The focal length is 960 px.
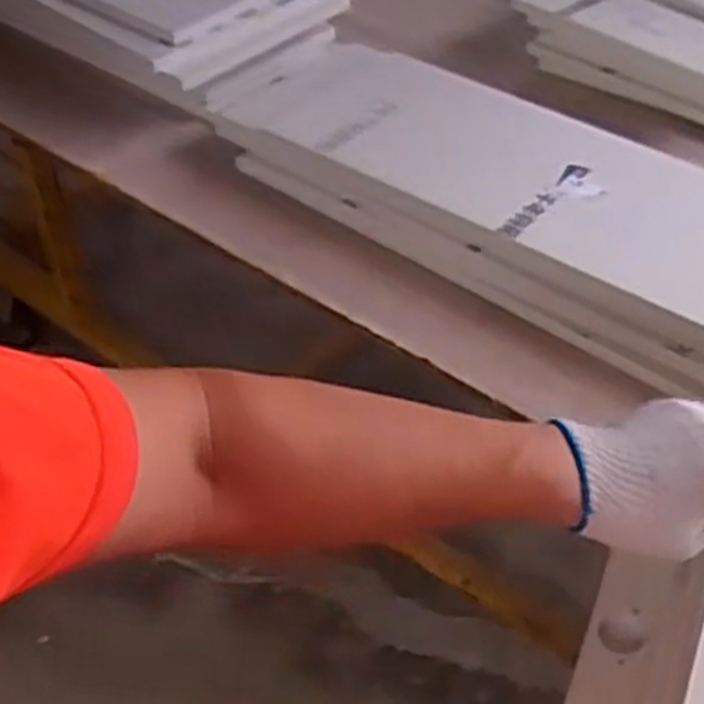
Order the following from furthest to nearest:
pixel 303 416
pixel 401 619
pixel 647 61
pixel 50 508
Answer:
pixel 401 619
pixel 647 61
pixel 303 416
pixel 50 508

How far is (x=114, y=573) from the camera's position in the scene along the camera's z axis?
67.97 inches

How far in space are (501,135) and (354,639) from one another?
90.2 centimetres

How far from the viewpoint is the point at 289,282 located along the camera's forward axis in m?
1.200

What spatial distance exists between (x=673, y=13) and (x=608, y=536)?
1189mm

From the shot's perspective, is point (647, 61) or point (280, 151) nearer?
point (280, 151)

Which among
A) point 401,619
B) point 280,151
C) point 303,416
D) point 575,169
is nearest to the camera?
point 303,416

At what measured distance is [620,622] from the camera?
28.33 inches

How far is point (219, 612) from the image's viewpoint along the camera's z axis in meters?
1.696

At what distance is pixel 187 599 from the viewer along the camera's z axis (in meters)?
1.710

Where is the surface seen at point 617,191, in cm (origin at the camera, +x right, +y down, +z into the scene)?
(32.3, -19.5, 115.4)

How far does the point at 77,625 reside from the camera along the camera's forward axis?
168.0cm

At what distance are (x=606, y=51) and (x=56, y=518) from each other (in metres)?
1.316

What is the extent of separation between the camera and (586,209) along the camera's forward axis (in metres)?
1.143

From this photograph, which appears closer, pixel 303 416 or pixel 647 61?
pixel 303 416

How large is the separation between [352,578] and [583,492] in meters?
1.235

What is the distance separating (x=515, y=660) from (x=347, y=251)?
79.8 cm

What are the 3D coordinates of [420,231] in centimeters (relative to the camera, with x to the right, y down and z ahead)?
(8.5, -14.8, 118.1)

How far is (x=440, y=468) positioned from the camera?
0.519m

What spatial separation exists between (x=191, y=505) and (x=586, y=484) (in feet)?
0.698

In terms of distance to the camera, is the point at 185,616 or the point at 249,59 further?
the point at 185,616

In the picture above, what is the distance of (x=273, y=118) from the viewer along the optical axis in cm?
134.4

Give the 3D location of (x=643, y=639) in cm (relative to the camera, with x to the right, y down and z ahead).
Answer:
(22.6, 22.3, 71.6)
